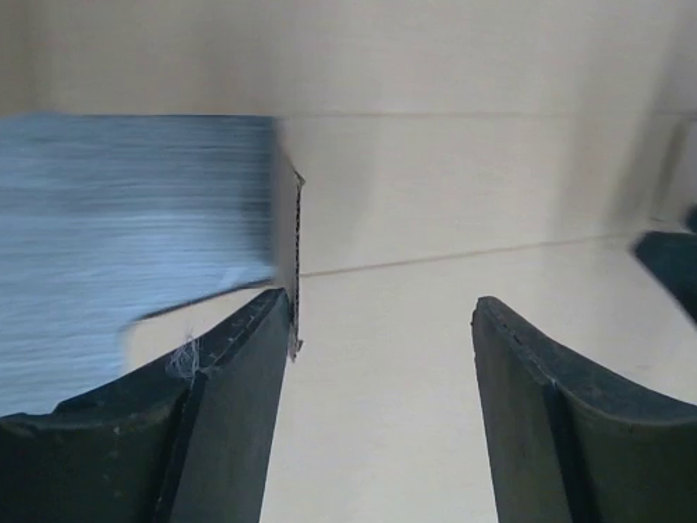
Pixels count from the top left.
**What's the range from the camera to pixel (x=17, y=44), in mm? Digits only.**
149

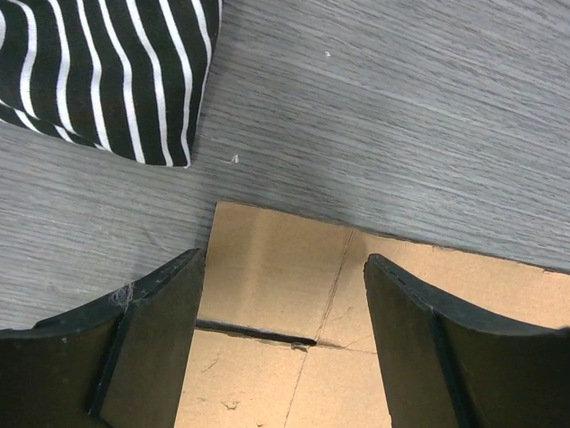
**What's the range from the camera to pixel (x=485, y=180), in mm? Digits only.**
157

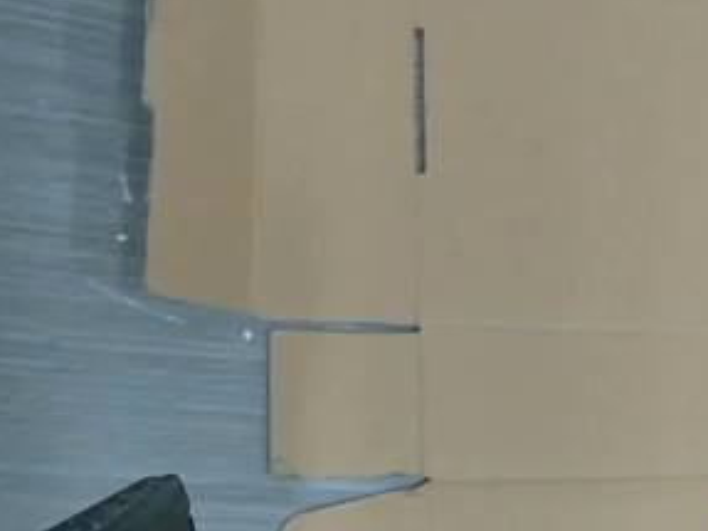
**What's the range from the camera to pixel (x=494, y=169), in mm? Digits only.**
400

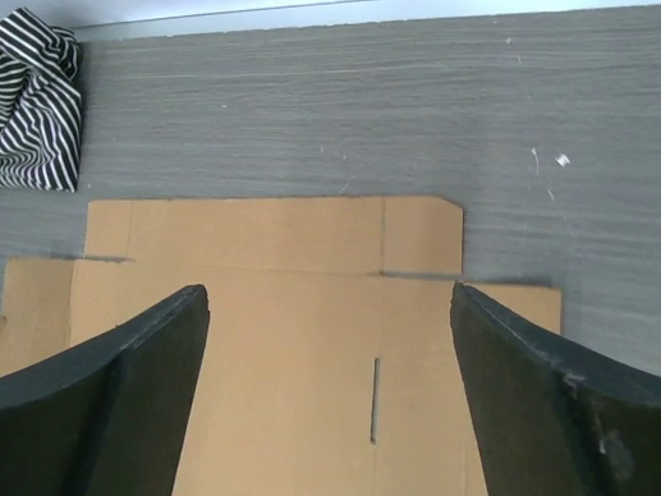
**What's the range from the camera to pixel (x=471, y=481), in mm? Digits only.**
335

